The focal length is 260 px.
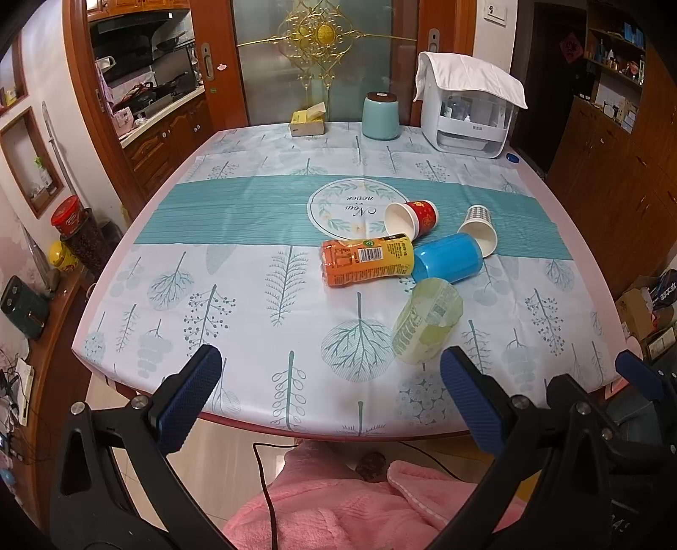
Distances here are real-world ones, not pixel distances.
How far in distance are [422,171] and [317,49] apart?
22.88 inches

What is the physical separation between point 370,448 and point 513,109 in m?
1.31

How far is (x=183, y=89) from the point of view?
5.230 ft

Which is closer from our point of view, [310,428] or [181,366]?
[310,428]

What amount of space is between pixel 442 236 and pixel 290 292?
0.30 meters

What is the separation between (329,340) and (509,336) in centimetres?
28.7

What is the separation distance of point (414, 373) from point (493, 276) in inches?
9.49

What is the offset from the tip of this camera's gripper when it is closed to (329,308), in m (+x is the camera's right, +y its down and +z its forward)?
(-0.004, 0.027, 0.251)

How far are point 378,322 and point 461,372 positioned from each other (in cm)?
27.7

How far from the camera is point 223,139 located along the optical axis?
2.676 feet

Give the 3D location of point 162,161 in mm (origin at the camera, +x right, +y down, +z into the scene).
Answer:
(-1204, -747, 1448)

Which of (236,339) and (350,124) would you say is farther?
(350,124)

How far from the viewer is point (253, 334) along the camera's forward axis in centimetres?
35.6

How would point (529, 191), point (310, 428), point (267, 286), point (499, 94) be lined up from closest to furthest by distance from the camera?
point (310, 428), point (267, 286), point (499, 94), point (529, 191)

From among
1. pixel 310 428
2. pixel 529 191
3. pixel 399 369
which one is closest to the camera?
pixel 310 428

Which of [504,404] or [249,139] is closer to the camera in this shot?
[504,404]

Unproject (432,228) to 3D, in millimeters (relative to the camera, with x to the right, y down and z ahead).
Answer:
(199, -75, 486)

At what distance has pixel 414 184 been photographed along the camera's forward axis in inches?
23.01

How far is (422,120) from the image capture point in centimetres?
73.4

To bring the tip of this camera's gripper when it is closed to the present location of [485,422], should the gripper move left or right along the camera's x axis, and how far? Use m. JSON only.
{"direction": "right", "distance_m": 0.053}

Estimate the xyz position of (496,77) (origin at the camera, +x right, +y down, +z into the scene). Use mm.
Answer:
(480, -553, 492)

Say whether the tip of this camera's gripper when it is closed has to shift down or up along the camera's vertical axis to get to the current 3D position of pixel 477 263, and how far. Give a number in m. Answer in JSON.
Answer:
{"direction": "up", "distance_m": 0.040}

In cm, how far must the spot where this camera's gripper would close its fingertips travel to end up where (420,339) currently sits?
17.0

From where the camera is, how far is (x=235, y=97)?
801 millimetres

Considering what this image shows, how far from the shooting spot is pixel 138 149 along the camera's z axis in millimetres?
1180

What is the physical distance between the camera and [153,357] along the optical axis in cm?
32.4

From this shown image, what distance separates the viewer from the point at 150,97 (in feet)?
4.14
